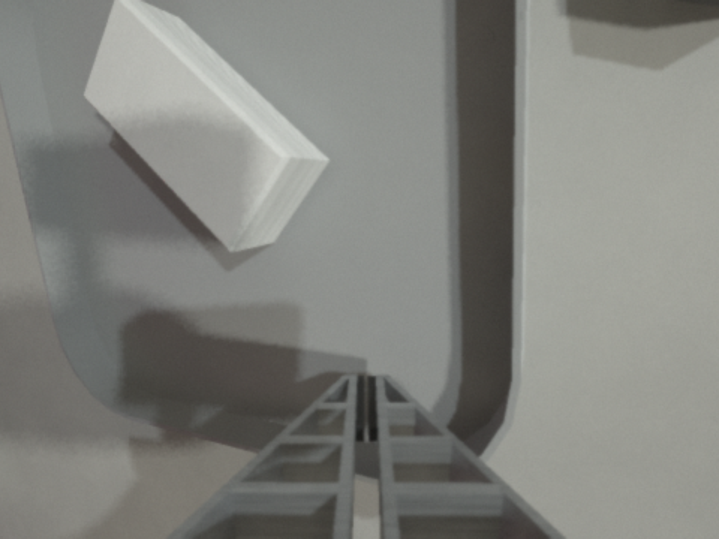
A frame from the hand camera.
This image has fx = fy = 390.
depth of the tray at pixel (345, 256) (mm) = 127
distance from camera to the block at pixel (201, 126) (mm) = 110
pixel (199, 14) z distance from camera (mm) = 130
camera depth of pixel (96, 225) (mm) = 175
